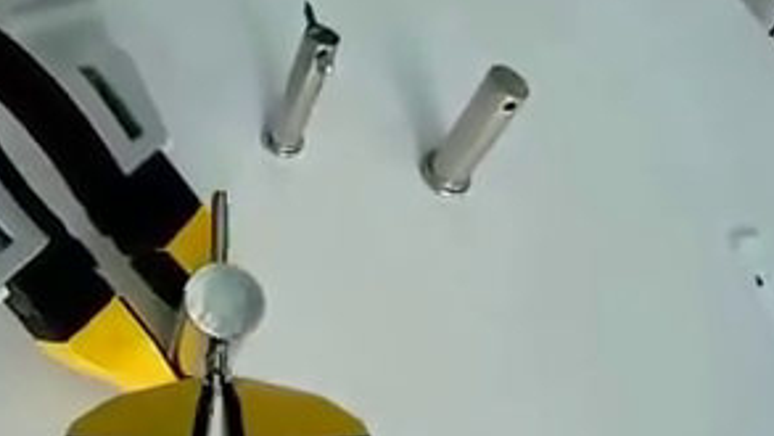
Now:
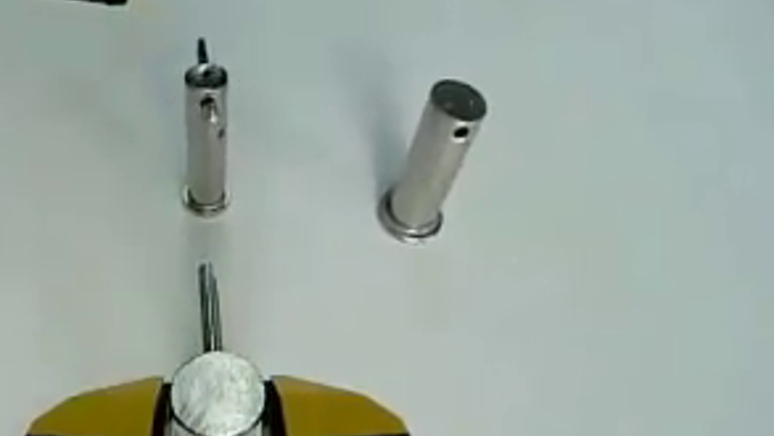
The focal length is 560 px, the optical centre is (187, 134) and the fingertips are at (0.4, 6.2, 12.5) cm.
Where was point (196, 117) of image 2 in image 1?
[302, 68]
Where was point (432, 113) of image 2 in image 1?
[488, 89]
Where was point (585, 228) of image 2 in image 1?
[579, 208]
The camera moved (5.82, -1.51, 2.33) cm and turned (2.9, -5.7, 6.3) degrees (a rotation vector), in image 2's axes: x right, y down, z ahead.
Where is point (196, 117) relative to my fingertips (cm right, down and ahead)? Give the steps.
In image 1: (302, 68)
Lens distortion: small
Without the rotation = (302, 68) rotated by (-2.9, 5.7, -6.3) degrees = (354, 80)
Parallax in x = 354 − 196 = 158 px
Pixels from centre = 354 − 187 = 167 px
Depth = (focal length × move right − pixels from centre × move ahead) / parallax = (560 × 5.82 − 167 × 2.33) / 158 = (3259.2 − 389.11) / 158 = 2870.09 / 158 = 18.2 cm
Right of the camera = (x − centre x) × depth / focal length = (196 − 187) × 18.2 / 560 = 0.3 cm
Down from the camera = (y − centre y) × depth / focal length = (117 − 134) × 18.2 / 560 = -0.6 cm
Offset = (right, down, depth) − fingertips = (0.3, -0.6, 18.2) − (0.4, 6.2, 12.5) = (-0.1, -6.8, 5.7) cm
Between the fingers? no
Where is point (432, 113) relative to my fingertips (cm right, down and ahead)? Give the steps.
In image 1: (488, 89)
Lens distortion: too large to triangulate
Depth ≈ 16.4 cm
Right of the camera ≈ 7.7 cm
Down from the camera ≈ -0.7 cm
Offset = (right, down, depth) − fingertips = (7.7, -0.7, 16.4) − (0.4, 6.2, 12.5) = (7.3, -6.9, 3.9) cm
Between the fingers? no
